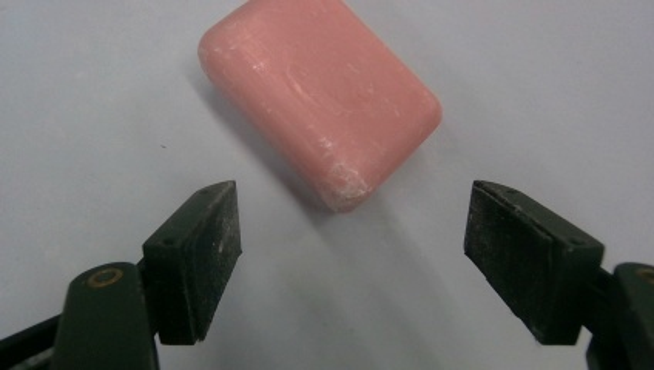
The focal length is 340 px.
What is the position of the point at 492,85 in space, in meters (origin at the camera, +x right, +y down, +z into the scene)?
(0.077, -0.046, 0.154)

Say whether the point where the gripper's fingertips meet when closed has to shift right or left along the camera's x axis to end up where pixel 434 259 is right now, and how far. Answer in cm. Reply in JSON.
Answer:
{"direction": "right", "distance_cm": 3.4}

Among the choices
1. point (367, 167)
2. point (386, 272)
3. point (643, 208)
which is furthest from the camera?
point (643, 208)

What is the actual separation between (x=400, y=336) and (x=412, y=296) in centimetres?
1.5

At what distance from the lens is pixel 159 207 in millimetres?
122

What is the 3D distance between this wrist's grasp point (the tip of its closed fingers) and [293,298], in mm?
40

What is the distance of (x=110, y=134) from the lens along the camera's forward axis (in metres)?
0.12

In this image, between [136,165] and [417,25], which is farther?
[417,25]

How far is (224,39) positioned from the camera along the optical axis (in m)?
0.11

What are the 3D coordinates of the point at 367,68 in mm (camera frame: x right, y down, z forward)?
(14, -39, 112)

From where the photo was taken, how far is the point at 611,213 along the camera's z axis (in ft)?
0.49

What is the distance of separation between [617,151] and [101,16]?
235mm

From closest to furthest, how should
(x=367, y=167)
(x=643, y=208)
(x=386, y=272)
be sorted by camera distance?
(x=367, y=167) → (x=386, y=272) → (x=643, y=208)

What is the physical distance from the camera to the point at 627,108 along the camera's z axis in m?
0.16

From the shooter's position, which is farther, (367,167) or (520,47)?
(520,47)

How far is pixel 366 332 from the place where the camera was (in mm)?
123

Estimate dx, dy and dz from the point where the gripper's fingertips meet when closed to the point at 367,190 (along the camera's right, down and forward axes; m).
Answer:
(0.004, -0.007, -0.006)

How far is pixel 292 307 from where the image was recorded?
4.77 inches

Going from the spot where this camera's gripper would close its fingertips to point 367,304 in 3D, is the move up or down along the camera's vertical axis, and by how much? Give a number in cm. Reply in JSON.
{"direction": "down", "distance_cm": 3.6}

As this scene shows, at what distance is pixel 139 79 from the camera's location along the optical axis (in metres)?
0.13

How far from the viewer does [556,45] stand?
6.46 inches

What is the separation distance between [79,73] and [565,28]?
0.728ft

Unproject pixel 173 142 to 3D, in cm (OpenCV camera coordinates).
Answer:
(-5.8, -1.7, 12.7)

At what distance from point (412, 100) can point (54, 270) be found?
0.440 ft

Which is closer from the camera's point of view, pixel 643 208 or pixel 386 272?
pixel 386 272

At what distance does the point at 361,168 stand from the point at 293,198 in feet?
0.12
